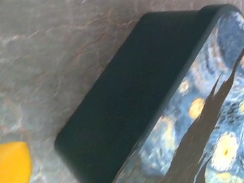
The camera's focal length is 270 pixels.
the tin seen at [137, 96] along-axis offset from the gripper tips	5.1 centimeters
